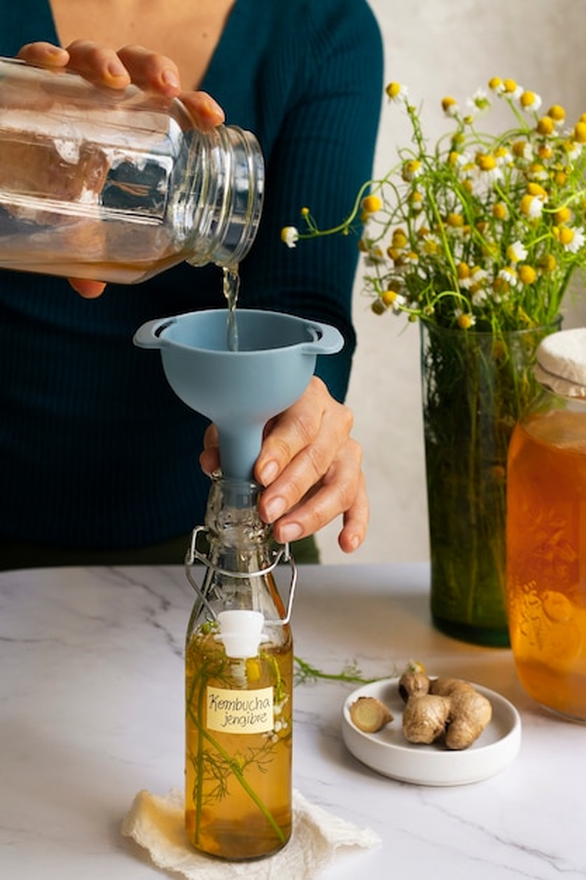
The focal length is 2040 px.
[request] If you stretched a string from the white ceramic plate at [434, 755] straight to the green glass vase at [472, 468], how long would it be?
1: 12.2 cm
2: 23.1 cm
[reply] 2
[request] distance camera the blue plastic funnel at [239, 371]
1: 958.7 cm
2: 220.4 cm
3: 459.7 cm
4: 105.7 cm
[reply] 4
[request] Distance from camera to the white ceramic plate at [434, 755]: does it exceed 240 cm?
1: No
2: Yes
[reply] 1
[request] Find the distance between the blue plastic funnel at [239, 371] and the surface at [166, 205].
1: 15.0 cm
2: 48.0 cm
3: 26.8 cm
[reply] 1
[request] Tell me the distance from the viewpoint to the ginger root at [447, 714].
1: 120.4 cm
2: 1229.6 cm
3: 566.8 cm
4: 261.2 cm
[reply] 1
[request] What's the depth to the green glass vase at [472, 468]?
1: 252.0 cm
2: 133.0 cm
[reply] 2
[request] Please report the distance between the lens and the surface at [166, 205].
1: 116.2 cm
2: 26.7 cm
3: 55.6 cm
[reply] 1
